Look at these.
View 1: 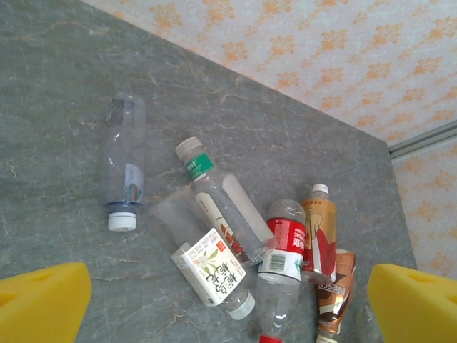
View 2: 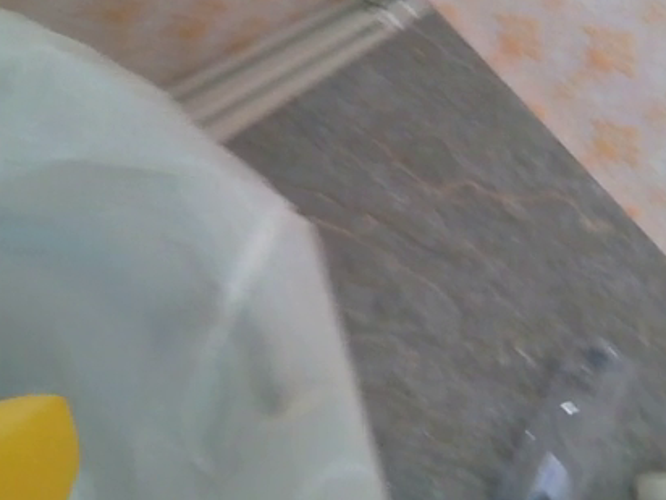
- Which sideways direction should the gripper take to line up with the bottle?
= right
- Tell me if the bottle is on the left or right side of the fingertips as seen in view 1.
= left
